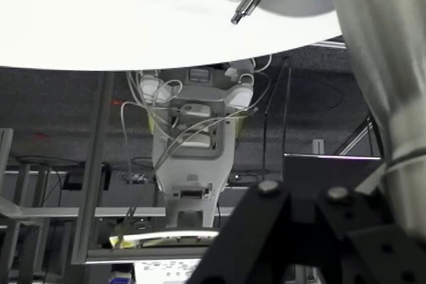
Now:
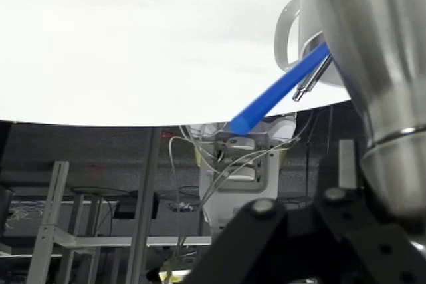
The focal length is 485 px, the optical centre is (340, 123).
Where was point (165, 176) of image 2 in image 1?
[118, 146]
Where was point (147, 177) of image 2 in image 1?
[96, 143]
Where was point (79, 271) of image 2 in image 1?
[25, 244]
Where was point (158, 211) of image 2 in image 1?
[110, 182]
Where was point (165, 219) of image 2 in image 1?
[118, 190]
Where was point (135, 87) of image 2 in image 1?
[76, 23]
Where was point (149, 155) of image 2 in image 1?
[98, 121]
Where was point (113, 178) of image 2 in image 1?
[62, 148]
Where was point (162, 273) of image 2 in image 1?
[113, 238]
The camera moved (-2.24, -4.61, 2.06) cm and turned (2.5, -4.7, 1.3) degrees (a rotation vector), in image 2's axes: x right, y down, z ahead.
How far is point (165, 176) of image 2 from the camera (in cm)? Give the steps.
Same point in image 1: (118, 146)
Lens distortion: small
Without the rotation = (118, 146) rotated by (-2.5, 4.7, -1.3) degrees = (165, 171)
Shift in y = 171 − 176 = -5 px, too small to triangulate
Depth ≈ 390.5 cm
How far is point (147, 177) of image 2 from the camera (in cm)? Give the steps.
Same point in image 1: (96, 143)
Lens distortion: small
Without the rotation = (96, 143) rotated by (-2.5, 4.7, -1.3) degrees = (144, 168)
Shift in y = 168 − 177 = -9 px, too small to triangulate
Depth ≈ 214.0 cm
